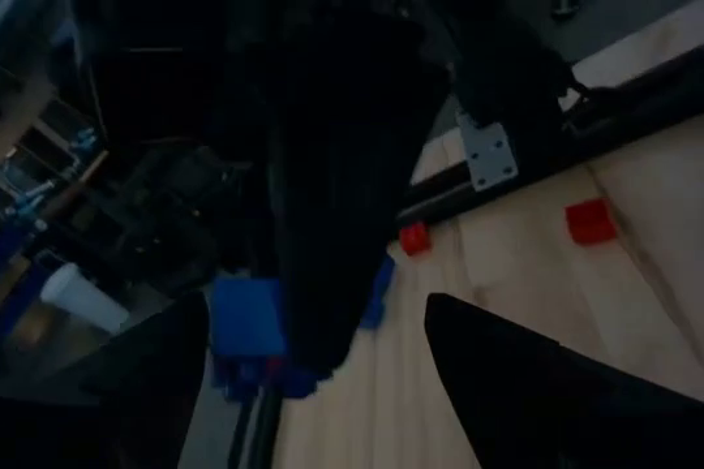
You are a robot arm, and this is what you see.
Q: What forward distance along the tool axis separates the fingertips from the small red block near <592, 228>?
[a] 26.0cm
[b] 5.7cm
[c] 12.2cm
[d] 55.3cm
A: a
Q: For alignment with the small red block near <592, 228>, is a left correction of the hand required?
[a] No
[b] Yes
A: a
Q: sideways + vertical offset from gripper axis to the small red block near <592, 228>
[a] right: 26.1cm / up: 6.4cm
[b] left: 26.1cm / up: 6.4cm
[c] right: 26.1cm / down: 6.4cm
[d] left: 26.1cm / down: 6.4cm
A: c
